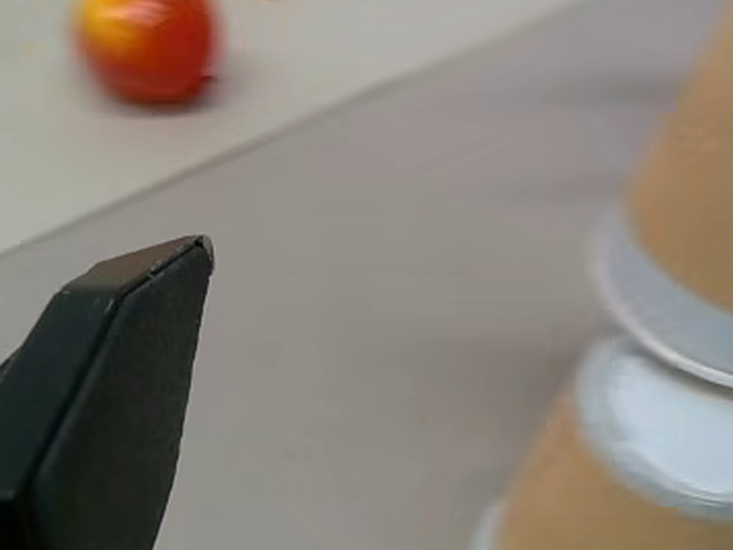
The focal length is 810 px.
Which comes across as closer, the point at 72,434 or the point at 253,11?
the point at 72,434

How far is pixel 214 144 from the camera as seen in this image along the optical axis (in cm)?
37.5

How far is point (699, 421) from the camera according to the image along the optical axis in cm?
18.0

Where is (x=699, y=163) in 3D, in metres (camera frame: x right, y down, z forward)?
(0.069, -0.023, 0.165)

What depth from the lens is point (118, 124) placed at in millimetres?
379

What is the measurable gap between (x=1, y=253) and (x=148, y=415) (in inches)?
10.24

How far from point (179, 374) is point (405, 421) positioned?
0.191 meters

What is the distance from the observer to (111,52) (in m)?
0.350

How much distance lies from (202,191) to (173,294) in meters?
0.270

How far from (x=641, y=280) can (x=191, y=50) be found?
0.824 ft

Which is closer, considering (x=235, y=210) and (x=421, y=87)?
(x=235, y=210)

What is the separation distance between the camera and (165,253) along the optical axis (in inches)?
3.69

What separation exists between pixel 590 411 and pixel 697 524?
32 mm

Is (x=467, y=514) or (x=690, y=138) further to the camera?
(x=467, y=514)

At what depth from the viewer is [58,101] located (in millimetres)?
387

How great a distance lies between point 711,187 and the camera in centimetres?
16.4

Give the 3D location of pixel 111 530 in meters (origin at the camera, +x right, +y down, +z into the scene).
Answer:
(-0.022, 0.022, 0.074)

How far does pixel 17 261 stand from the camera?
1.022 ft

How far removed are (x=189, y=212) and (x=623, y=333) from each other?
7.88 inches

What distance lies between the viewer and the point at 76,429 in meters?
0.066

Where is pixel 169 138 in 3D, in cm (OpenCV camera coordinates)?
(-9.0, -6.3, 37.5)

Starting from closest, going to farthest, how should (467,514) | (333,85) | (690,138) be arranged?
(690,138), (467,514), (333,85)

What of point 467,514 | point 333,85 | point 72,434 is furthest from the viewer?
point 333,85
